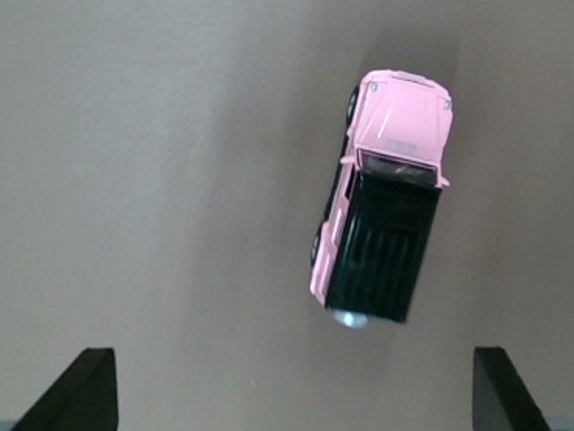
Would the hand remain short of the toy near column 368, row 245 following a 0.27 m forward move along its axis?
Nope
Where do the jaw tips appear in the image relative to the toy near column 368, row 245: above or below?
Below
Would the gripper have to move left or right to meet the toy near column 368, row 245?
Right
